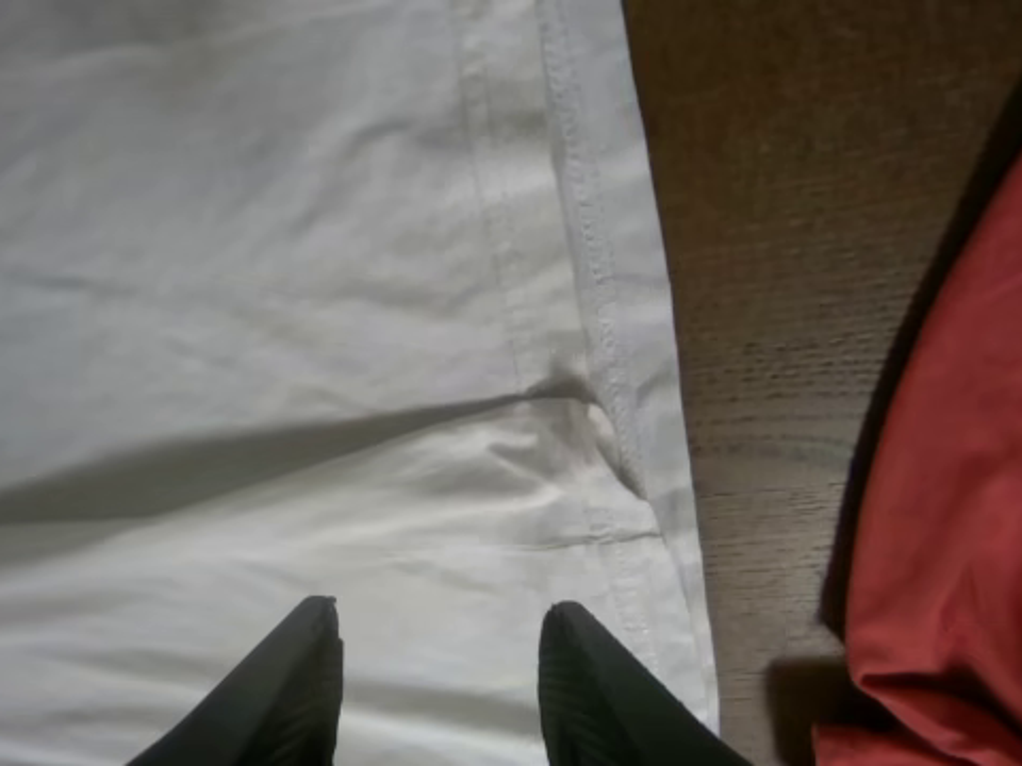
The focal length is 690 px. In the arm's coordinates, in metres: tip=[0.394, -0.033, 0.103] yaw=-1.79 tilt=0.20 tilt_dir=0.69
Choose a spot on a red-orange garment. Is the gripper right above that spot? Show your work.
Red-orange garment: pixel (986, 596)
Going straight down, the gripper lands at: (501, 385)
Error right in the image ≈ 0.137 m
Error up in the image ≈ -0.050 m
Image right, in the arm's axes = (cos(yaw), sin(yaw)) = (cos(-1.79), sin(-1.79)) = (-0.217, -0.976)
Image up, in the arm's axes = (-sin(yaw), cos(yaw)) = (0.976, -0.217)
Move = error right · image right + error up · image up = 0.137 · (-0.217, -0.976) + (-0.050) · (0.976, -0.217) = (-0.079, -0.123) m
Target = tip + move = (0.394, -0.033) + (-0.079, -0.123) = (0.315, -0.156) m
Distance to move = √((-0.079)² + (-0.123)²) = 0.146 m
Lined up (within 0.02 m)? 0.146 ≥ 0.02, so no
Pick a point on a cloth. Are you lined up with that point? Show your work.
Cloth: pixel (201, 245)
Going straight down, the gripper lands at: (501, 385)
Error right in the image ≈ -0.090 m
Error up in the image ≈ 0.038 m
Image right, in the arm's axes = (cos(yaw), sin(yaw)) = (cos(-1.79), sin(-1.79)) = (-0.217, -0.976)
Image up, in the arm's axes = (-sin(yaw), cos(yaw)) = (0.976, -0.217)
Move = error right · image right + error up · image up = -0.090 · (-0.217, -0.976) + 0.038 · (0.976, -0.217) = (0.057, 0.080) m
Target = tip + move = (0.394, -0.033) + (0.057, 0.080) = (0.451, 0.047) m
Distance to move = √(0.057² + 0.080²) = 0.098 m
Lined up (within 0.02 m)? 0.098 ≥ 0.02, so no
